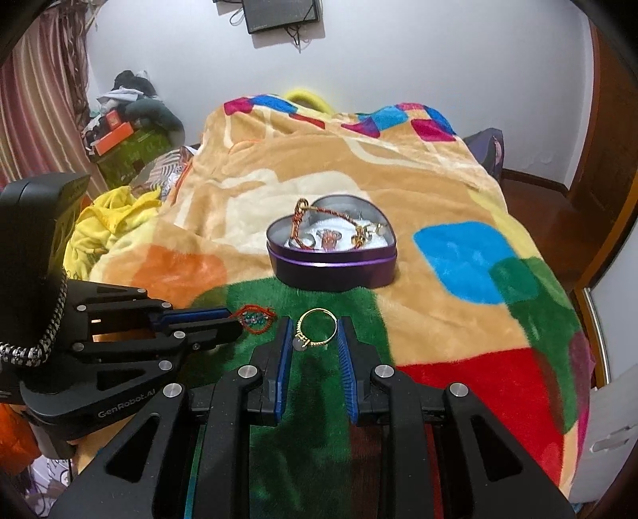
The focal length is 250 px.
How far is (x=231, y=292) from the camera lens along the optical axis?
0.198m

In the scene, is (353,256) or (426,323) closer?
(426,323)

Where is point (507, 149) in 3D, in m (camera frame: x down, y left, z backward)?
(-0.780, -1.340, -1.136)

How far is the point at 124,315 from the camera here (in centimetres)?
12.2

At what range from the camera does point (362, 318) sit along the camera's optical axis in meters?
0.157

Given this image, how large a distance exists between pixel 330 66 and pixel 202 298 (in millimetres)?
1437

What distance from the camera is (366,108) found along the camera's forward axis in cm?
121.4

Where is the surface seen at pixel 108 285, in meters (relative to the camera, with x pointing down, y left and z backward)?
(0.016, 0.152, -0.139)

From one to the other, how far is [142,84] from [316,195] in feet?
6.112

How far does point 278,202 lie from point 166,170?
94.9 cm

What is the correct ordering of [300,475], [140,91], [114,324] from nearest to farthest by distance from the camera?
[300,475]
[114,324]
[140,91]

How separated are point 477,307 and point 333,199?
161 millimetres

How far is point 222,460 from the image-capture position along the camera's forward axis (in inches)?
1.64

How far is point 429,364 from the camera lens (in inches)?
4.86

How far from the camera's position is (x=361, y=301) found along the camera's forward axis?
165mm

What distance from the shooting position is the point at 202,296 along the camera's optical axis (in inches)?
7.65

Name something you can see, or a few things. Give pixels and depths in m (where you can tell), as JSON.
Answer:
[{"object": "heart-shaped tin", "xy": [333, 260], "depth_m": 0.164}, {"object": "gold ring", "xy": [315, 329]}, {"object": "blanket", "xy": [439, 188], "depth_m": 0.261}]

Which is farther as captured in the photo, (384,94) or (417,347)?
(384,94)
